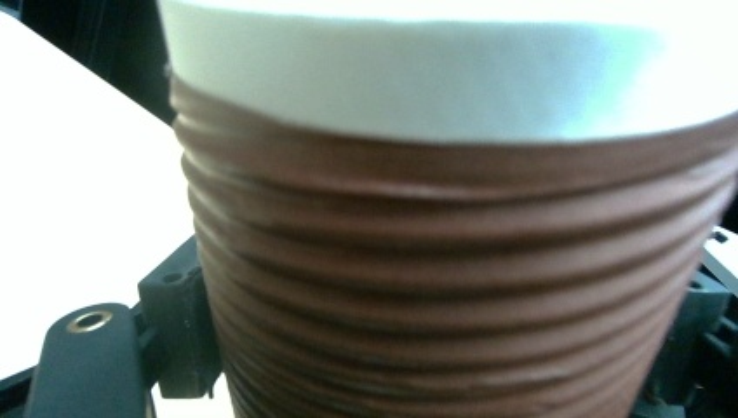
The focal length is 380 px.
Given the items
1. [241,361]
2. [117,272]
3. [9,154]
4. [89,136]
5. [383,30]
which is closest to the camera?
[383,30]

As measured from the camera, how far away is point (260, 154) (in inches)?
2.00

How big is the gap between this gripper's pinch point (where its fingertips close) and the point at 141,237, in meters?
0.227

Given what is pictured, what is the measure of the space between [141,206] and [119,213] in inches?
0.76

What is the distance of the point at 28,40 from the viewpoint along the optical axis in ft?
1.270

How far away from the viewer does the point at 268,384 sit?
6.1cm

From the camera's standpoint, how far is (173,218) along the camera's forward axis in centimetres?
29.6

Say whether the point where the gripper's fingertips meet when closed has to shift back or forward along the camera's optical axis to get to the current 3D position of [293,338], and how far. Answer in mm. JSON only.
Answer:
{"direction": "back", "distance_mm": 58}

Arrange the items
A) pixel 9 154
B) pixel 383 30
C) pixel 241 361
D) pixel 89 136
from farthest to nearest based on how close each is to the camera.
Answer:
1. pixel 89 136
2. pixel 9 154
3. pixel 241 361
4. pixel 383 30

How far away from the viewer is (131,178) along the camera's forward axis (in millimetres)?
306

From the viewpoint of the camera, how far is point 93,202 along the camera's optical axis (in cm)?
26.4

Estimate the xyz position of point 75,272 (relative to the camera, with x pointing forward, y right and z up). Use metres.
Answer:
(0.217, -0.170, -0.037)

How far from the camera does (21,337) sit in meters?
0.179

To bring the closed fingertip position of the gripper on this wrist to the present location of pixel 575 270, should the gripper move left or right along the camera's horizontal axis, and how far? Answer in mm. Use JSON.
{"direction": "right", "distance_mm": 18}

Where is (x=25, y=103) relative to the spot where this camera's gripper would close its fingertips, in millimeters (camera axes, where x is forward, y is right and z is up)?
(196, -293, 95)

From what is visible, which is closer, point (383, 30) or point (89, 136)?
point (383, 30)

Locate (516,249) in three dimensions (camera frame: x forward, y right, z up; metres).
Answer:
(0.047, 0.018, -0.005)

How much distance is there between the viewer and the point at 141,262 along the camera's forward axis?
24.8 cm

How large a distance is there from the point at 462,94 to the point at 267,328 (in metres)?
0.043

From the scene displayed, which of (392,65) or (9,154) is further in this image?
(9,154)

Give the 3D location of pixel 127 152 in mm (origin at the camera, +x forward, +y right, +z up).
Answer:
(330, -212, 50)

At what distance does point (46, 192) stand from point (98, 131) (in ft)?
0.335

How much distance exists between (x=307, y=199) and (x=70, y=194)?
0.953 feet

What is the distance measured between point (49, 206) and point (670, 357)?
31.8cm

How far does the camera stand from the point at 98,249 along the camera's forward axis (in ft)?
0.779

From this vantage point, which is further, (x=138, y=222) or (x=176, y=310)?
(x=138, y=222)
